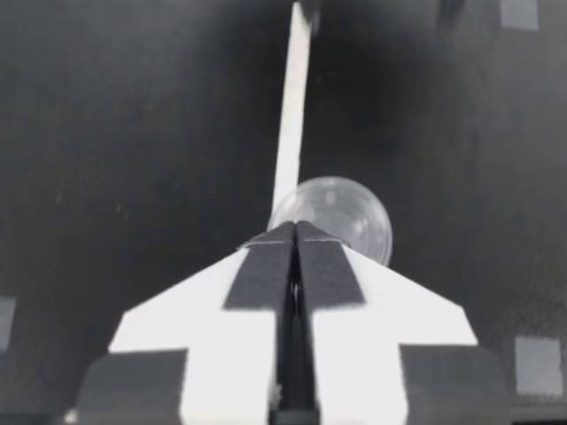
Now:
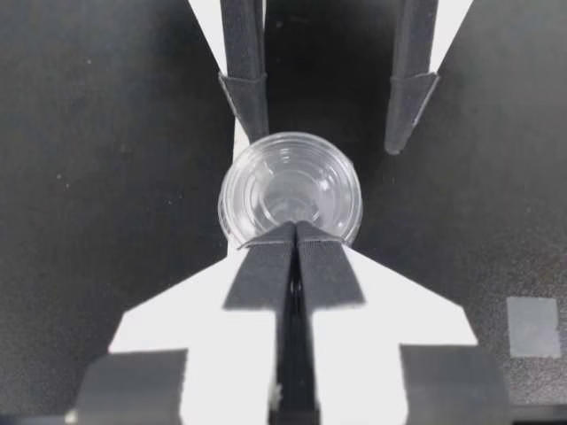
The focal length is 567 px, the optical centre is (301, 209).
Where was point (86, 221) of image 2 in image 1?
[141, 249]
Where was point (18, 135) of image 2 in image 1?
[84, 169]
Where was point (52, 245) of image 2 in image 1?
[110, 269]
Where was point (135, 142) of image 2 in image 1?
[188, 181]
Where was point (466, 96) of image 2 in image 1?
[482, 153]
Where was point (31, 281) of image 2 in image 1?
[90, 300]
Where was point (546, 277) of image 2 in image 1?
[551, 319]
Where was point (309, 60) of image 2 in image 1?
[344, 115]
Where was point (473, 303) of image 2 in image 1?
[485, 339]
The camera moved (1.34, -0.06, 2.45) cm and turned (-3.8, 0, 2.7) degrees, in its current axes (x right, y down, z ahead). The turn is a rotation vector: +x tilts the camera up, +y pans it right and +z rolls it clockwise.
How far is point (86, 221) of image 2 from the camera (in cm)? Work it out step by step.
In image 1: (141, 249)
Lens distortion: small
Without the rotation = (141, 249) rotated by (3.8, 0, -2.7) degrees = (143, 219)
Shift in x = 143 - 86 = 57 px
Pixels from centre = 143 - 301 = -158 px
Depth = (focal length * move right - pixels from centre * move ahead) / shift = (567 * 1.34 - (-158) * 2.45) / 57 = (759.78 - (-387.1)) / 57 = 1146.88 / 57 = 20.1 cm
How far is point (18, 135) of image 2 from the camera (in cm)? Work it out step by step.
In image 1: (84, 169)
Lens distortion: small
Without the rotation = (84, 169) rotated by (3.8, 0, -2.7) degrees = (80, 141)
Shift in x = 80 - 18 = 62 px
Pixels from centre = 80 - 301 = -221 px
Depth = (focal length * move right - pixels from centre * move ahead) / shift = (567 * 1.34 - (-221) * 2.45) / 62 = (759.78 - (-541.45)) / 62 = 1301.23 / 62 = 21.0 cm
